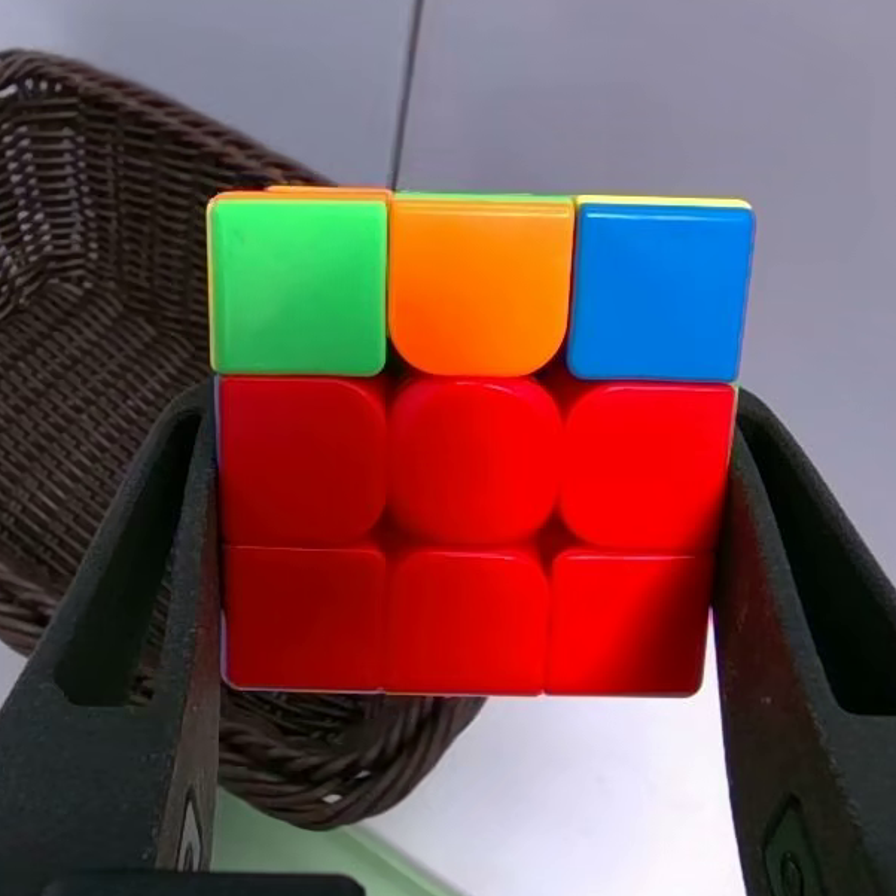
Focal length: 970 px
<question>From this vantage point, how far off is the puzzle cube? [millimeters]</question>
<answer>About 115mm</answer>
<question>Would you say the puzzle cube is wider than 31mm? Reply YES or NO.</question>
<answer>YES</answer>
